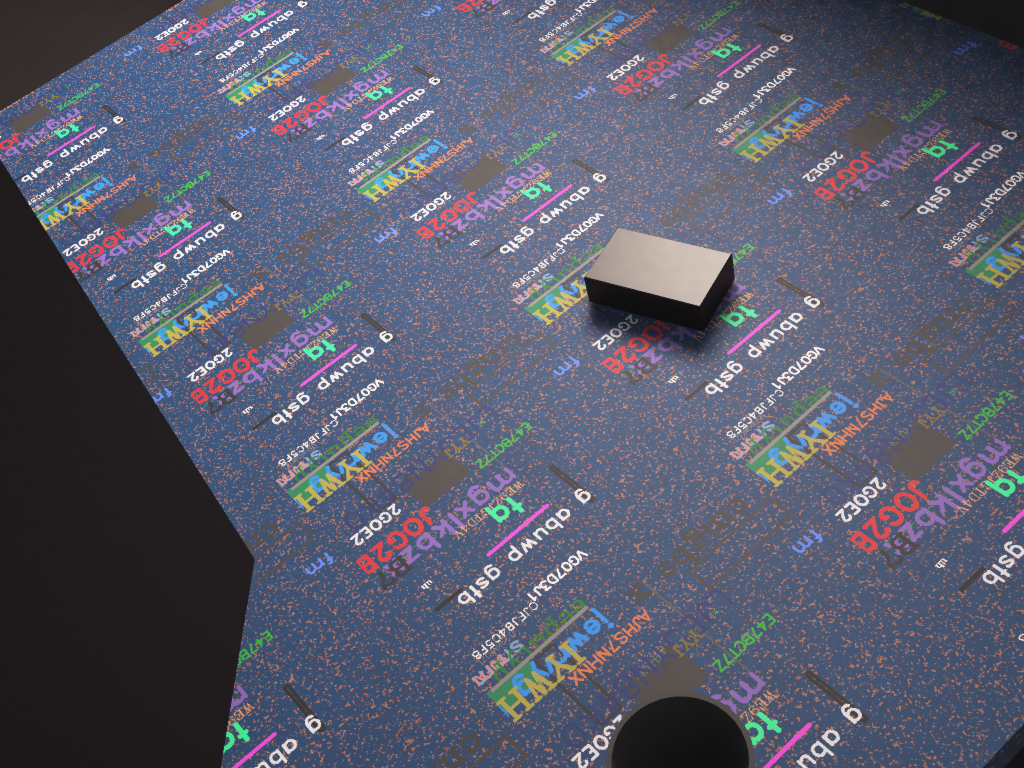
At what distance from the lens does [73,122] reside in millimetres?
1320

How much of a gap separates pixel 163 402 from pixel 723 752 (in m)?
0.538

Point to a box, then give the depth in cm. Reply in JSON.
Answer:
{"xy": [660, 278], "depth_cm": 97.1}

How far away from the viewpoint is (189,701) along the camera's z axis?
0.681 m

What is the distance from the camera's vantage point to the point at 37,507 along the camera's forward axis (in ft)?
1.828

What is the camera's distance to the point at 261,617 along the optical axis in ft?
2.886

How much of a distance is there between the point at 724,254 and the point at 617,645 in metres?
0.319

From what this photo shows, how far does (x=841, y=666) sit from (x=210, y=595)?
36.9 centimetres

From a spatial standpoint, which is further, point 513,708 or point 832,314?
point 832,314

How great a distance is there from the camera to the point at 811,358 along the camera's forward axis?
92.9 centimetres

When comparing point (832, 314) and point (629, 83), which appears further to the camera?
point (629, 83)

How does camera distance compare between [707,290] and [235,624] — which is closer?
[235,624]

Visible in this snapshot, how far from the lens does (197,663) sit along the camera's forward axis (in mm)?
697

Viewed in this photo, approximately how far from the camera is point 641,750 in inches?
28.14

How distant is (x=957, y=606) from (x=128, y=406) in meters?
0.492

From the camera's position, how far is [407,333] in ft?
3.371

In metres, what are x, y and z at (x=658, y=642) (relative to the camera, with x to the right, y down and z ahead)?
(0.090, 0.160, 0.807)

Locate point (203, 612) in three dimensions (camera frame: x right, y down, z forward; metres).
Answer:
(-0.168, 0.125, 0.713)
